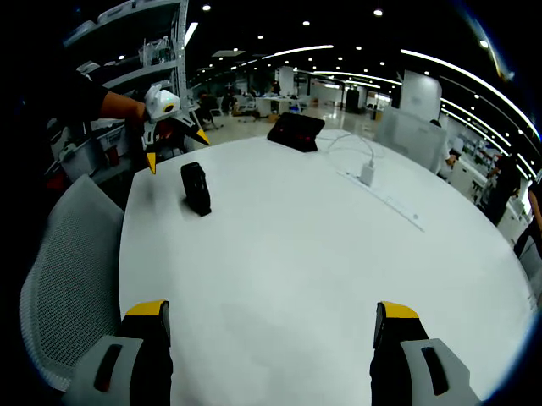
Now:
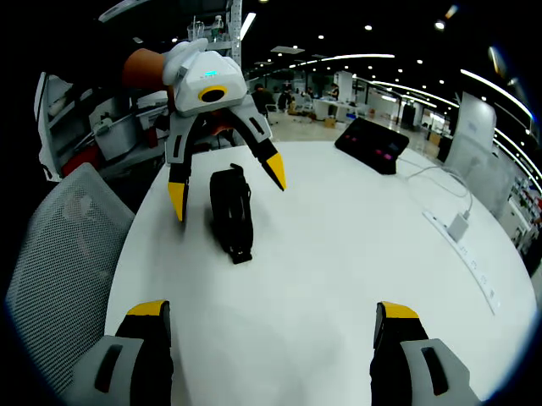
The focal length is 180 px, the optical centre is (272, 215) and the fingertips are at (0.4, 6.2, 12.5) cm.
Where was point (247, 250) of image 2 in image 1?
[208, 207]
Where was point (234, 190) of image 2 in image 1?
[195, 170]
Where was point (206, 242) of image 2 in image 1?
[182, 211]
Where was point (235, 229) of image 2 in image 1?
[198, 197]
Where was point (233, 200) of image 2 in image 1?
[195, 176]
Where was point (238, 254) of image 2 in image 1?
[202, 210]
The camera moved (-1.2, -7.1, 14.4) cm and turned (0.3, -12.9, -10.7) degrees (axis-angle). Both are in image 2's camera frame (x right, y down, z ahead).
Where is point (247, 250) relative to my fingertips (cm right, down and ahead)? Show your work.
Same point in image 1: (208, 207)
Lens distortion: small
With the camera's turn undone = (208, 207) rotated by (-0.3, 12.9, 10.7) degrees = (253, 201)
Parallax in y = 201 − 250 = -49 px
Pixels from centre = 201 − 215 = -14 px
Depth = (focal length × move down − pixels from centre × move ahead) / parallax = (180 × (-7.1) − (-14) × 14.4) / (-49) = (-1278 − (-201.6)) / (-49) = -1076.4 / (-49) = 22.0 cm
Right of the camera = (x − centre x) × depth / focal length = (247 − 272) × 22.0 / 180 = -3.1 cm
Down from the camera = (y − centre y) × depth / focal length = (250 − 215) × 22.0 / 180 = 4.3 cm
From the fingertips = (right, down, depth) − fingertips = (-3.1, 4.3, 22.0) − (0.4, 6.2, 12.5) = (-3.5, -1.9, 9.5) cm
If I closed now, would that point be between the fingertips? no
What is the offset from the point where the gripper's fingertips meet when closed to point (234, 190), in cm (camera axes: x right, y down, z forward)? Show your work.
Same point in image 1: (195, 170)
Lens distortion: too large to triangulate
Estimated depth ≈ 20.5 cm
Right of the camera ≈ -4.5 cm
Down from the camera ≈ -2.9 cm
From the fingertips = (right, down, depth) − fingertips = (-4.5, -2.9, 20.5) − (0.4, 6.2, 12.5) = (-4.9, -9.1, 8.0) cm
If I closed now, would that point be between the fingertips? no
